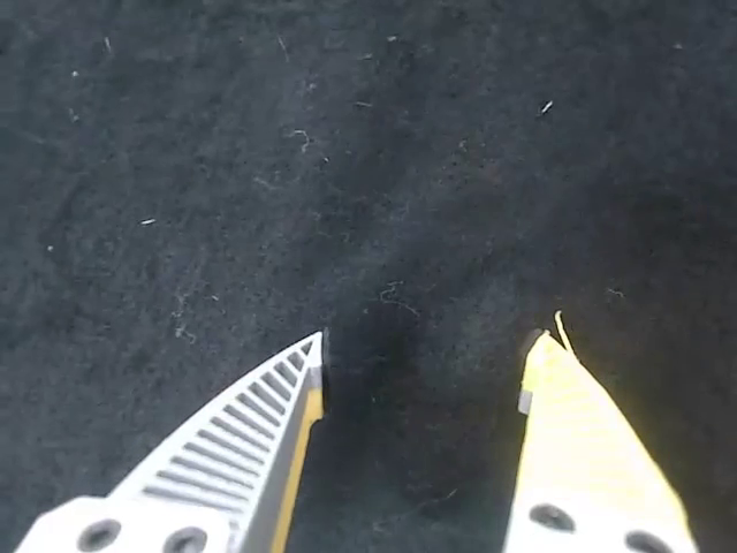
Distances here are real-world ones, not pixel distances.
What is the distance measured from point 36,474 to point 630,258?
166 mm

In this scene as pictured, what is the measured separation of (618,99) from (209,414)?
130 mm

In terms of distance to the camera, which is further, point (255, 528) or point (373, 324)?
point (373, 324)

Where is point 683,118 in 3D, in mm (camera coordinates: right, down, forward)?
(88, -41, 142)

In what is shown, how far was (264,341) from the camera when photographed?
0.448 ft

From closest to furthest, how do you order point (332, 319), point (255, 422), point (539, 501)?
point (539, 501) < point (255, 422) < point (332, 319)

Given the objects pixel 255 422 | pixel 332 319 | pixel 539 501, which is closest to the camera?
pixel 539 501

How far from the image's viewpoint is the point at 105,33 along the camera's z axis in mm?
144

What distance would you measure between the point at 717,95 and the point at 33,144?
186 millimetres

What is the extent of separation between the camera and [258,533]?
78 millimetres

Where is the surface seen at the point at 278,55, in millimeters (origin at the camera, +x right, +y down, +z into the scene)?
(-21, -57, 142)

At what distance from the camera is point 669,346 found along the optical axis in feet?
0.454

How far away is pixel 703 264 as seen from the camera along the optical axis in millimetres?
140

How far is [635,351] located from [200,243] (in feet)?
0.386

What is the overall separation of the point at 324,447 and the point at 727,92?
0.145m

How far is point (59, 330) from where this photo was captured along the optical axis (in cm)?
13.9

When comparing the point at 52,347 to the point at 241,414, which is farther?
the point at 52,347

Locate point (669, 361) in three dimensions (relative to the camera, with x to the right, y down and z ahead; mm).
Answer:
(82, 24, 138)

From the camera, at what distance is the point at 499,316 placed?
0.454 feet

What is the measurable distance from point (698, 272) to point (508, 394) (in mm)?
60

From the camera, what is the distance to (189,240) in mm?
139

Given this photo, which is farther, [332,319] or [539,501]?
[332,319]

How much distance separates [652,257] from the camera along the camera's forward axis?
140 millimetres
